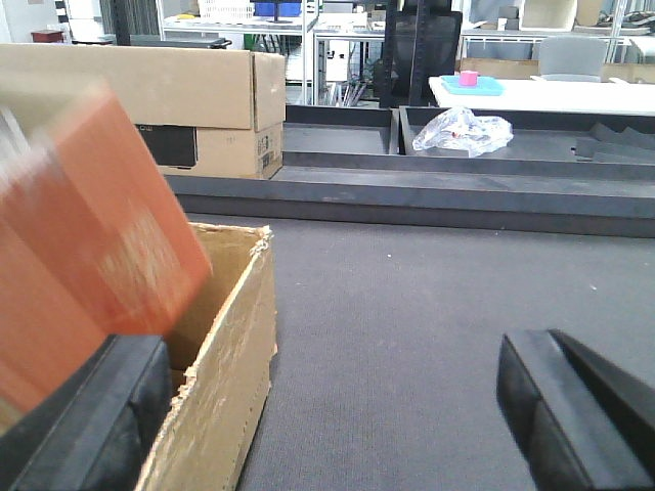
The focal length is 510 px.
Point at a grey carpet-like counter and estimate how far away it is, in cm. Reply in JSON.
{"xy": [409, 307], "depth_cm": 69.9}
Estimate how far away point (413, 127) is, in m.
1.757
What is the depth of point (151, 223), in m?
0.350
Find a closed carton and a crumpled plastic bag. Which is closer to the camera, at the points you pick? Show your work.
Closed carton: at (144, 91), depth: about 85.7 cm
Crumpled plastic bag: at (463, 132), depth: about 153.9 cm
Compare the depths: 85.7 < 153.9
Closer to the camera: closed carton
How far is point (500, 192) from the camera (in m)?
0.870
